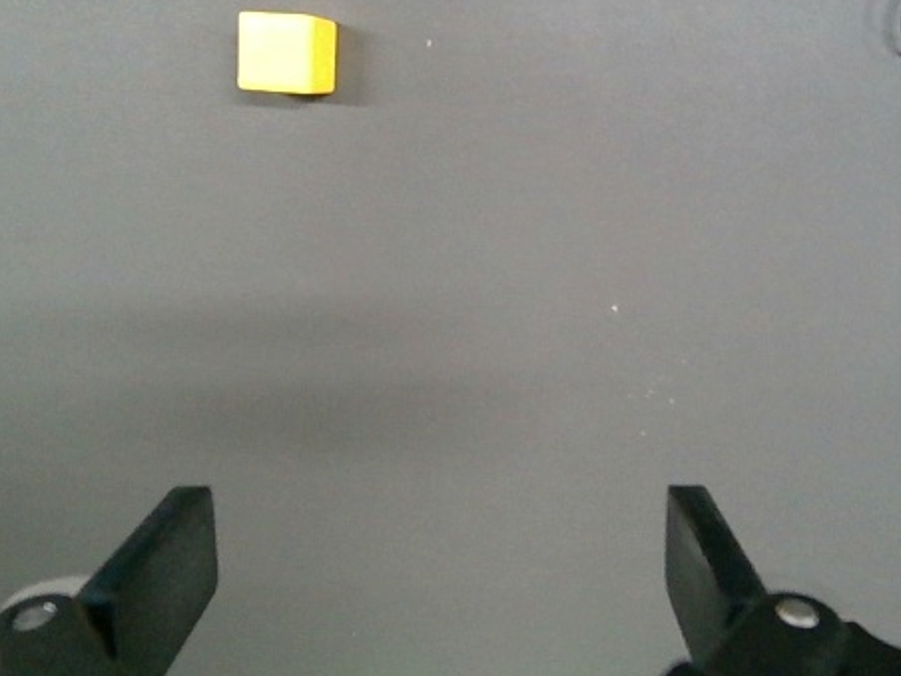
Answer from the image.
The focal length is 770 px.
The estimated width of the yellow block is 2.5 inches.
